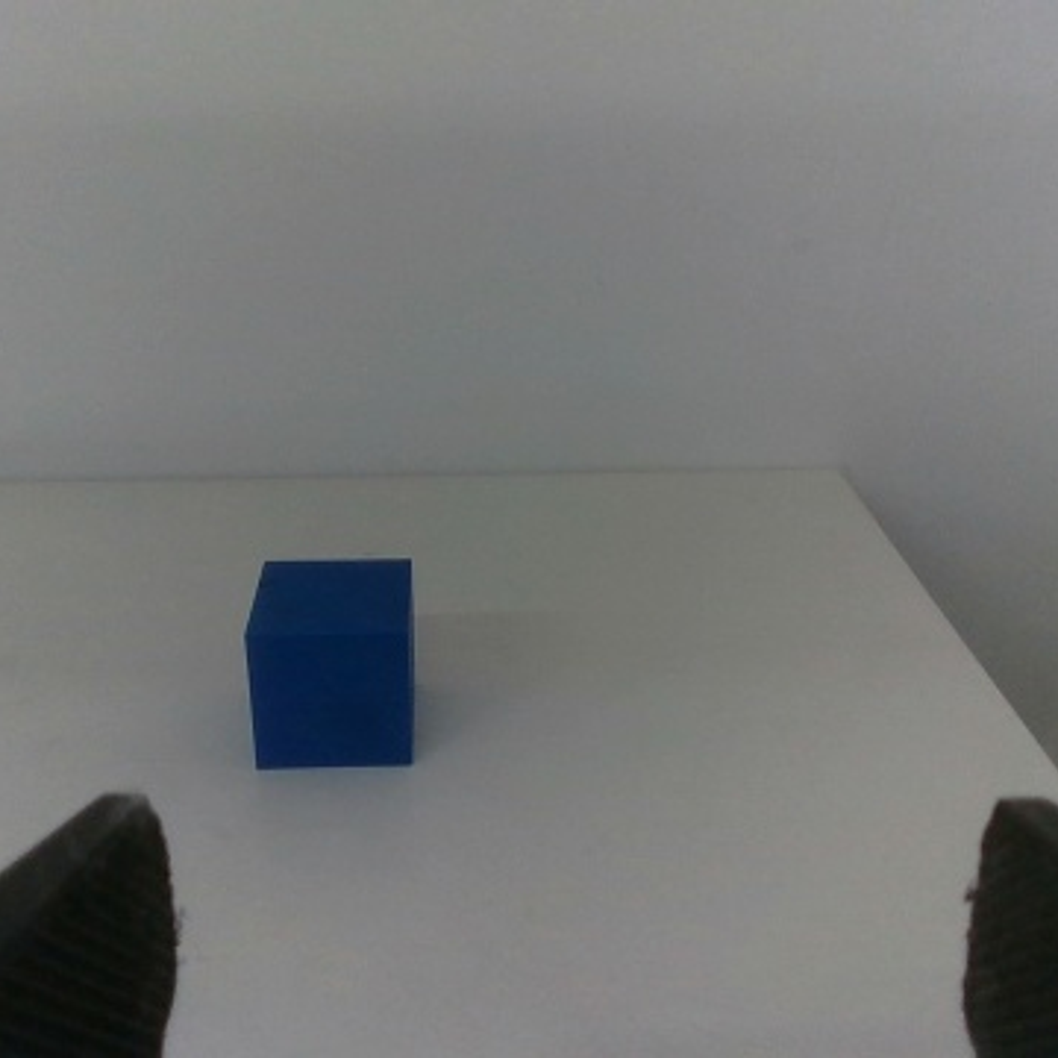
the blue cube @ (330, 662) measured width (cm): 5.0
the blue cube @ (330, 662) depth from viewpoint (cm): 40.7
